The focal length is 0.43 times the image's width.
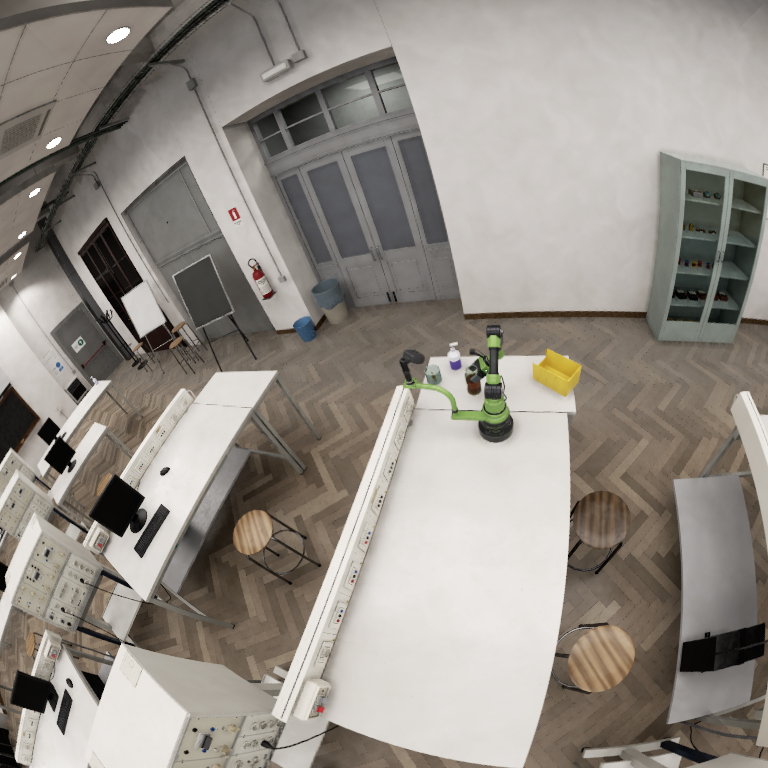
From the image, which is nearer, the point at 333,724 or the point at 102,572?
the point at 333,724

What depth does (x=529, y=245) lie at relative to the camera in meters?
2.90

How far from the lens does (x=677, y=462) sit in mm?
1776

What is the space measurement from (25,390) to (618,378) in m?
11.20

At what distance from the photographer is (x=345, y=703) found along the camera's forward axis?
0.82 m

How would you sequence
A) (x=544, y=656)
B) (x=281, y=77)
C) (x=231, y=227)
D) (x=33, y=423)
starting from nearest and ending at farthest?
1. (x=544, y=656)
2. (x=281, y=77)
3. (x=231, y=227)
4. (x=33, y=423)

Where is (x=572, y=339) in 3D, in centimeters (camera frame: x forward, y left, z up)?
(305.0, -198.5, 46.9)

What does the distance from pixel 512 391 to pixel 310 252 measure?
3667 mm

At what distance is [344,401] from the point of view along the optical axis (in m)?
3.42

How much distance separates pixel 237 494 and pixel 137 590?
1563 mm

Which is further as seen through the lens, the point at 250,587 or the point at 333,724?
the point at 250,587

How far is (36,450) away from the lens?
479.3 cm

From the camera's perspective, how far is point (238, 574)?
2.26 meters

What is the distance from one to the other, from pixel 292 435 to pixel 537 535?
266.1 cm

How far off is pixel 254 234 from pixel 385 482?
368.6cm

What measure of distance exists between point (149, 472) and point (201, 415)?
67.4 centimetres

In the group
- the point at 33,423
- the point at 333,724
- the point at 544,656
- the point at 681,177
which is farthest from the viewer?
the point at 33,423

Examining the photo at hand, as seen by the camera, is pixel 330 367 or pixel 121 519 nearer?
pixel 121 519

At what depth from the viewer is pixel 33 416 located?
187.87 inches

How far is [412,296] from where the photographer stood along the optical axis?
4401mm

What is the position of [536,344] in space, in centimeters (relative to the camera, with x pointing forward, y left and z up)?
(316.4, -159.2, 41.2)

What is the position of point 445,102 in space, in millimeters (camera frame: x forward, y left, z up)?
(2109, -541, 2477)

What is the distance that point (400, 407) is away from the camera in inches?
65.49
